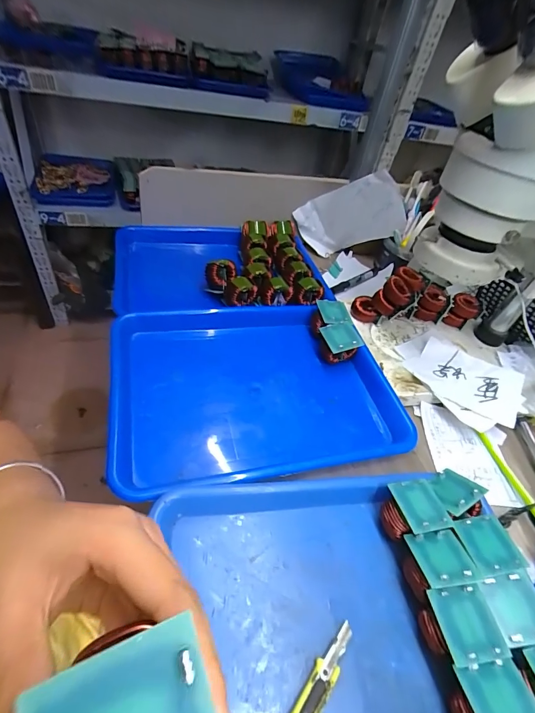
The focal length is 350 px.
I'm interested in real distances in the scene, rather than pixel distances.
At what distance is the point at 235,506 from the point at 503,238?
0.379m

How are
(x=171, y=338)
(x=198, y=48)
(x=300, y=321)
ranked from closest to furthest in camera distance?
(x=171, y=338) < (x=300, y=321) < (x=198, y=48)

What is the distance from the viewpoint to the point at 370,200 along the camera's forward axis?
651mm

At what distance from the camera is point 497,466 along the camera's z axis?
0.430m

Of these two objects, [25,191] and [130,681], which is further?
[25,191]

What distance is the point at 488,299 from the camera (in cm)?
59.4

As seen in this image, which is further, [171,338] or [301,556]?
[171,338]

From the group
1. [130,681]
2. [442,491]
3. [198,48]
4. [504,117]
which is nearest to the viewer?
[130,681]

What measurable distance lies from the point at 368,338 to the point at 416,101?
3.860 ft

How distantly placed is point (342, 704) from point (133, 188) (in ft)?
4.726

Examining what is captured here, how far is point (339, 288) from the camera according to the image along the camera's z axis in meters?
0.644

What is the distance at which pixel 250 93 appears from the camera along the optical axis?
1.187 metres

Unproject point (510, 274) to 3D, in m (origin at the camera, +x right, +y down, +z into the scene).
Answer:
(0.282, -0.095, 0.409)

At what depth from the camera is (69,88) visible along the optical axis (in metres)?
0.990

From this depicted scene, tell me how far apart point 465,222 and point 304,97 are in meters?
1.283

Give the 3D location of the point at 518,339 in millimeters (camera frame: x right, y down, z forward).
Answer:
(416, -28, 582)

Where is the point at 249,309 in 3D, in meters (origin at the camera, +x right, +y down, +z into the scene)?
(-0.027, -0.068, 0.512)

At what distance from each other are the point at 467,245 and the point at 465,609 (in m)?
0.348

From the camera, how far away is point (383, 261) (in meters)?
0.706

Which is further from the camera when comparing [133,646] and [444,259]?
[444,259]

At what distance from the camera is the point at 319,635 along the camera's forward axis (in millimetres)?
278

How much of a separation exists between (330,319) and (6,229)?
1.272 metres

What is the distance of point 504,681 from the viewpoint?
0.244 meters
